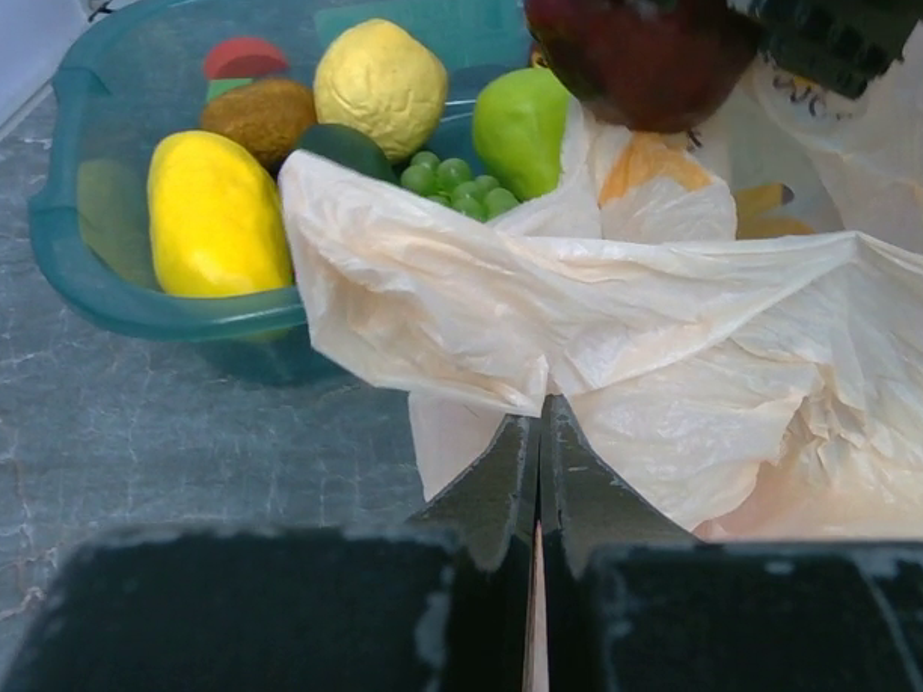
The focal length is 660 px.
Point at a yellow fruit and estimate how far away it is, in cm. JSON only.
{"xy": [379, 73], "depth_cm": 34.8}
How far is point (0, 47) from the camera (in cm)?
46.8
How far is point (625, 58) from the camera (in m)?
0.188
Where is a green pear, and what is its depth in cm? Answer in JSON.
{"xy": [521, 104], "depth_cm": 33.5}
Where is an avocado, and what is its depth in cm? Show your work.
Location: (343, 145)
Endpoints: (306, 131), (391, 164)
Span in the image = √((391 - 306)² + (164 - 131)²) = 91 px
Physical span ≈ 4.5 cm
Depth = focal length × physical span / span in the image = 660 × 4.5 / 91 = 32.6 cm
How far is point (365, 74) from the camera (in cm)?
34.6
